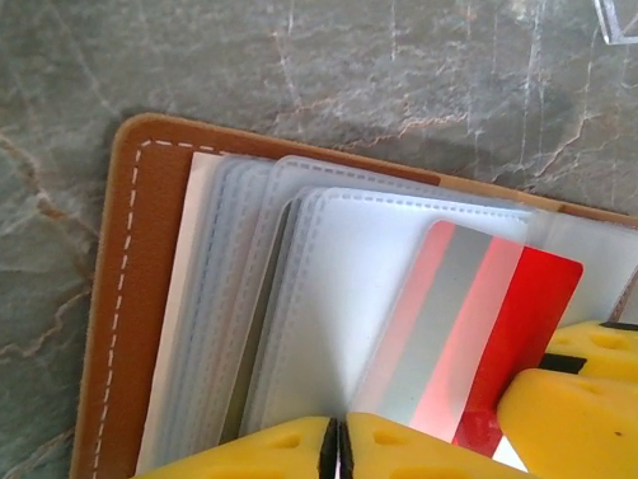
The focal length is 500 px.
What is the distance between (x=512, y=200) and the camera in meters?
0.113

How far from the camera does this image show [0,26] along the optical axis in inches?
2.24

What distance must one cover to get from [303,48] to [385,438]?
6.2cm

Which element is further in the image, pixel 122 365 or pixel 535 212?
pixel 535 212

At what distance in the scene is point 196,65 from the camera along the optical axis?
0.228ft

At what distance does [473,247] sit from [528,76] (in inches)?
1.59

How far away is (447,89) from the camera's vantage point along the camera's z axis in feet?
0.311

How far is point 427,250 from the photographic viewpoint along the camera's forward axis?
0.089m

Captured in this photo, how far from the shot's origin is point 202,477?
6.6cm

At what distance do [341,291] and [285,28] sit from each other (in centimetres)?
4.2

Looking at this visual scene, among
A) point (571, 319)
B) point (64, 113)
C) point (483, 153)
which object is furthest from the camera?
point (571, 319)

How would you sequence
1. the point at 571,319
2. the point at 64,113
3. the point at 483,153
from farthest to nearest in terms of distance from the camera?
1. the point at 571,319
2. the point at 483,153
3. the point at 64,113

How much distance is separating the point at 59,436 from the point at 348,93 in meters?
0.072

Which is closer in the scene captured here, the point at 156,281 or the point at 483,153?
the point at 156,281

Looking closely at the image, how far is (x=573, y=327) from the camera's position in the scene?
0.460ft

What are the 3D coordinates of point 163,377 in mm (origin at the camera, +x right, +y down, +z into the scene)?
(-25, 22, 80)

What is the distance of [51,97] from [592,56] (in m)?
0.112

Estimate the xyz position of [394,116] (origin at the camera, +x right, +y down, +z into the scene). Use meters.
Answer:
(0.014, -0.022, 0.090)

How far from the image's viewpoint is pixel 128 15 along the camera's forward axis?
0.063 metres

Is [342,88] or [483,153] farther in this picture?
[483,153]

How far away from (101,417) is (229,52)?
0.194ft

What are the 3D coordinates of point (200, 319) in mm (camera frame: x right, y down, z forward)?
(-19, 13, 79)

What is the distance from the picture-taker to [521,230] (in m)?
0.102
